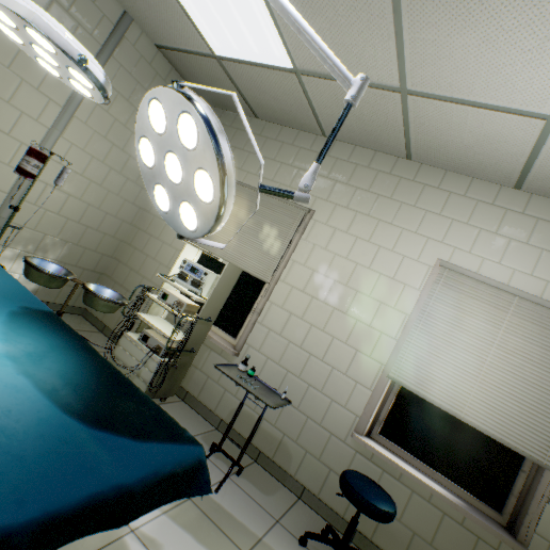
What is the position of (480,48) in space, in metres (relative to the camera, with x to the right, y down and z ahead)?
(1.19, -1.31, 1.84)

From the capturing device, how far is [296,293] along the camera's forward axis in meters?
3.53

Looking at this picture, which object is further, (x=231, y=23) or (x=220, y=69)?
(x=220, y=69)

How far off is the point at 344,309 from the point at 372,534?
5.94 feet

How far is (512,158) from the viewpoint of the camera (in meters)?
2.55

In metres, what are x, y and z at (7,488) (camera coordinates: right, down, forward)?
(-0.55, 0.44, 0.77)

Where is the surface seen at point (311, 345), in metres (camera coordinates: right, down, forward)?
(0.37, 0.68, 3.34)

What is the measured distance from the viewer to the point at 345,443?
3.01 meters

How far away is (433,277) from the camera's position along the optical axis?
9.86 feet

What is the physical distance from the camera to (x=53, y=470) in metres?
0.87

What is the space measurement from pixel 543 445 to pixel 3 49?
531 cm

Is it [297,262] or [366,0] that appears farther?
[297,262]

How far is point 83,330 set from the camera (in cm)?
421

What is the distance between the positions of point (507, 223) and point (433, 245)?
2.12ft

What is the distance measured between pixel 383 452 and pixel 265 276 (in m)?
1.94

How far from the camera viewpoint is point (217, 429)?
3.51 meters

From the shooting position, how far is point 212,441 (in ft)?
10.7

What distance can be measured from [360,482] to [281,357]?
128 centimetres

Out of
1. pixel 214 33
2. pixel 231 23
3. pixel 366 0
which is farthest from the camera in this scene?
pixel 214 33

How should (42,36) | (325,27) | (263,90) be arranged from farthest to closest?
(263,90)
(325,27)
(42,36)

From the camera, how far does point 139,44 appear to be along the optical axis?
374 cm

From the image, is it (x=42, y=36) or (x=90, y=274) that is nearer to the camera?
(x=42, y=36)

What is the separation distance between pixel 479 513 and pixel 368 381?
47.3 inches
